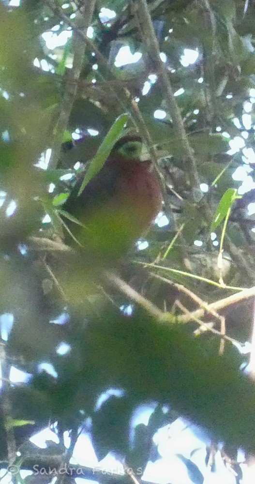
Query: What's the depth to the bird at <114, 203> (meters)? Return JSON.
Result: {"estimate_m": 1.294}
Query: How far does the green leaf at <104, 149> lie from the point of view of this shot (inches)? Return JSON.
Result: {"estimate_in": 36.9}
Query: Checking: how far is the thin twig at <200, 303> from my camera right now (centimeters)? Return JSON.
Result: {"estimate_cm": 97.0}
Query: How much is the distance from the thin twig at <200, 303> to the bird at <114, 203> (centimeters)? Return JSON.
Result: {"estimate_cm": 36.9}
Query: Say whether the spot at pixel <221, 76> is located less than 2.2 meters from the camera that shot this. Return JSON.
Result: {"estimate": true}
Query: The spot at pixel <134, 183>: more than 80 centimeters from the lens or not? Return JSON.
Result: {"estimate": true}
